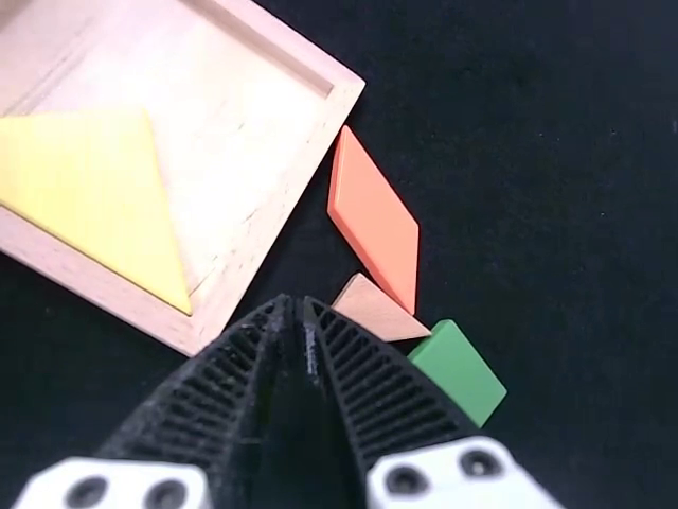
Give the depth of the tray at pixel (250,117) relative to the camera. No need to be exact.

18 cm

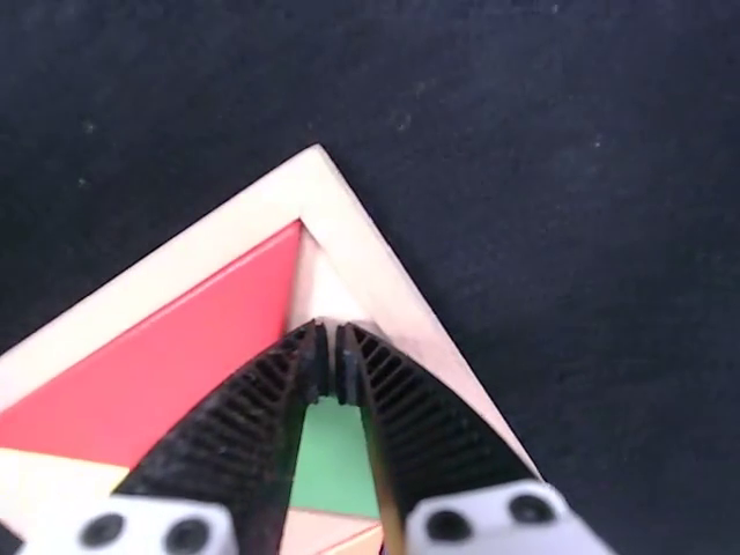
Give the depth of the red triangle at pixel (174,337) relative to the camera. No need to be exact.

12 cm

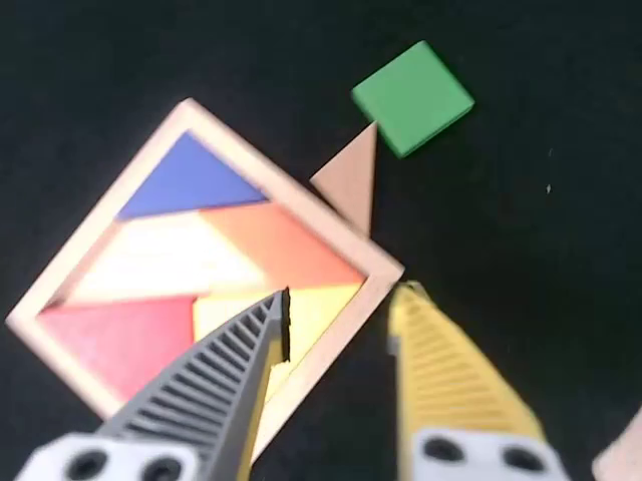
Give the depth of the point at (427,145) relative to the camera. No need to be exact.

19 cm

